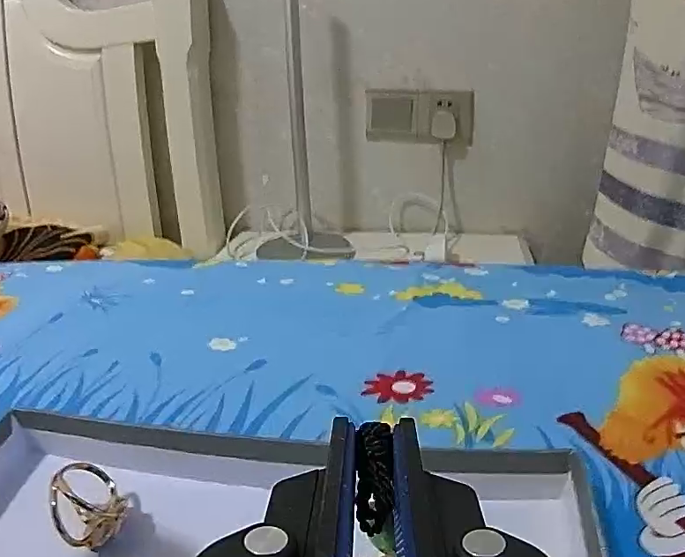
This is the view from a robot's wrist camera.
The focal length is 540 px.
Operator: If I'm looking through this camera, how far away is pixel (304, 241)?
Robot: 34 inches
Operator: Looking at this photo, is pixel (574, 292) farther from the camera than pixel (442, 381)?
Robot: Yep
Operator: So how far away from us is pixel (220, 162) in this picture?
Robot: 37 inches
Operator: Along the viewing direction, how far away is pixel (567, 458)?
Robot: 8 inches
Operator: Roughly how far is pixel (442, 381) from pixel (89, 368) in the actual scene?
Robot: 9 inches
